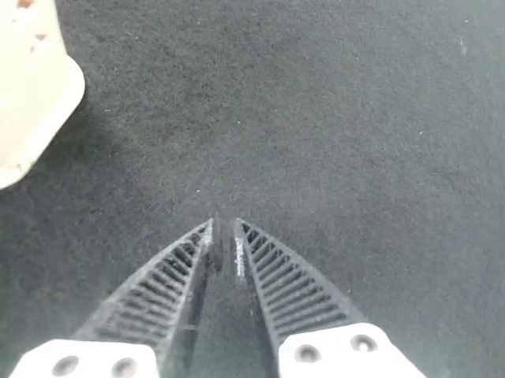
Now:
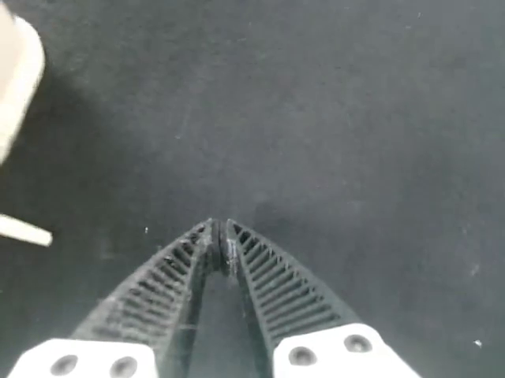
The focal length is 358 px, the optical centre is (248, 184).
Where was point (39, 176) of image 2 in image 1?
[53, 208]
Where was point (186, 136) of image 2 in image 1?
[201, 195]
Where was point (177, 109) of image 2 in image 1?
[198, 168]
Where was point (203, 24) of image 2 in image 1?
[237, 93]
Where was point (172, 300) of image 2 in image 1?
moved
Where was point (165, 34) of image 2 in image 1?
[200, 95]
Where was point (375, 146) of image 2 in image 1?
[369, 239]
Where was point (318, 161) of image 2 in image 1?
[316, 243]
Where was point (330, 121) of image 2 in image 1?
[333, 207]
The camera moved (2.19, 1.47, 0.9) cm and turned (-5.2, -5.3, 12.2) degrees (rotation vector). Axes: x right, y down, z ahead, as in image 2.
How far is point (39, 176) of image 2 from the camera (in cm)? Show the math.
Match in image 1: (53, 208)
Lens distortion: small
With the camera's turn undone = (53, 208) rotated by (5.2, 5.3, -12.2) degrees = (100, 211)
Parallax in x = 100 - 39 = 61 px
Pixels from centre = 100 - 248 = -148 px
Depth = (focal length × move right - pixels from centre × move ahead) / parallax = (358 × 2.19 - (-148) × 0.9) / 61 = (784.02 - (-133.2)) / 61 = 917.22 / 61 = 15.0 cm
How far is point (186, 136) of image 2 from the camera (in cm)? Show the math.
Match in image 1: (201, 195)
Lens distortion: small
With the camera's turn undone = (201, 195) rotated by (5.2, 5.3, -12.2) degrees = (234, 169)
Parallax in x = 234 - 186 = 48 px
Pixels from centre = 234 - 248 = -14 px
Depth = (focal length × move right - pixels from centre × move ahead) / parallax = (358 × 2.19 - (-14) × 0.9) / 48 = (784.02 - (-12.6)) / 48 = 796.62 / 48 = 16.6 cm
